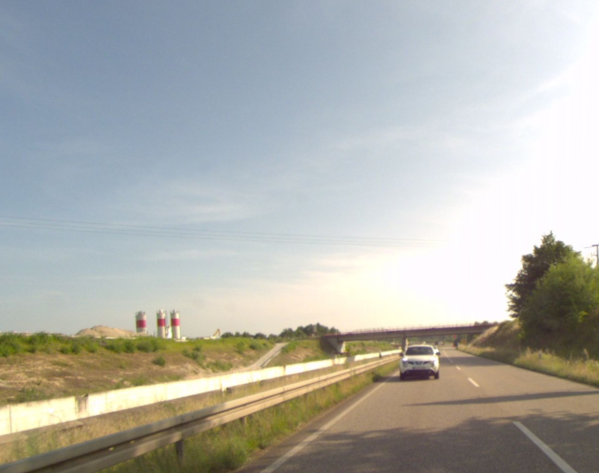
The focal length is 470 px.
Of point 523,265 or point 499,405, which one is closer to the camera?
point 499,405

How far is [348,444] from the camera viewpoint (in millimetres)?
7595

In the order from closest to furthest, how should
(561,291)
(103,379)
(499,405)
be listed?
(499,405) < (561,291) < (103,379)

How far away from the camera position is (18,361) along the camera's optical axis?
62.1 m

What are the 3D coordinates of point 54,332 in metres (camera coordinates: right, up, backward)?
(-32.81, -14.13, -76.73)

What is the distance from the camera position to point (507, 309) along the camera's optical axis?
5527 centimetres

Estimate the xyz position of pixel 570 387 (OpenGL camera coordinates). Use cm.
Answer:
(934, -499, -1423)

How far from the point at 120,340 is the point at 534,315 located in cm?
6827

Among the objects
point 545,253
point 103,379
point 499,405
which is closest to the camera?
point 499,405

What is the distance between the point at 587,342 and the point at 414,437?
83.5 ft

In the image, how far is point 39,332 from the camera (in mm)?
72722

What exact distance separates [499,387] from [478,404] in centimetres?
467

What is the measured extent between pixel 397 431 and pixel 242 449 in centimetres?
286

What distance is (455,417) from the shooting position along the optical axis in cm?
962

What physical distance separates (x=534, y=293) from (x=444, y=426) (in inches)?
1704

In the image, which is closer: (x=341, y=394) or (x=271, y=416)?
(x=271, y=416)

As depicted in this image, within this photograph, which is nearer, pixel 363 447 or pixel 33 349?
pixel 363 447

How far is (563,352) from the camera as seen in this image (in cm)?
2894

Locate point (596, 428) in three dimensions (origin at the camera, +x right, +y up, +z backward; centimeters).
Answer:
(545, -341, -728)

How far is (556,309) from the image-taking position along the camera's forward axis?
123ft

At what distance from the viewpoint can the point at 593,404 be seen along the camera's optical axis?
1018cm

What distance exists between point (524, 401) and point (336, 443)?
671 centimetres

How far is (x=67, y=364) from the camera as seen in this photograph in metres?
66.4
